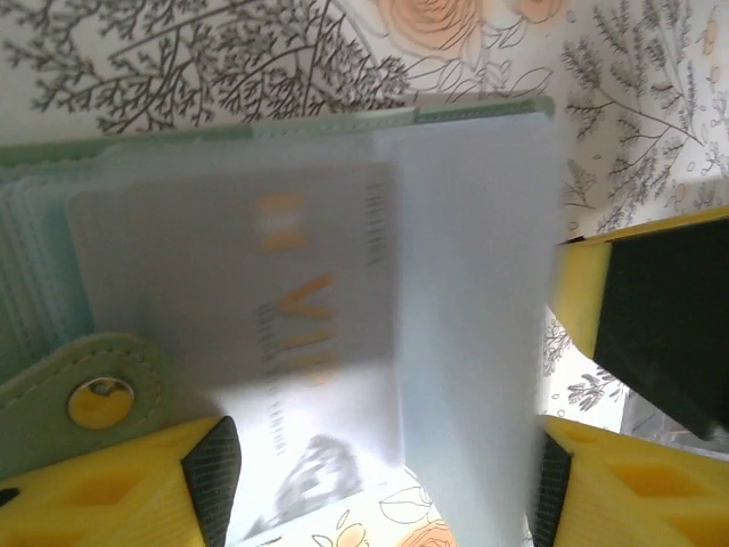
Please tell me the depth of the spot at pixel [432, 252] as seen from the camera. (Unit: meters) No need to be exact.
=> about 0.12 meters
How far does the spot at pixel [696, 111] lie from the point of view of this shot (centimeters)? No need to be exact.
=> about 20 centimeters
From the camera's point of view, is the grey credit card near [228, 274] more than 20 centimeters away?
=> no
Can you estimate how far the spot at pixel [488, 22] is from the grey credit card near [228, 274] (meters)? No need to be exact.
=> about 0.10 meters
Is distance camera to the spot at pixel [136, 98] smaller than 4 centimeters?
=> no
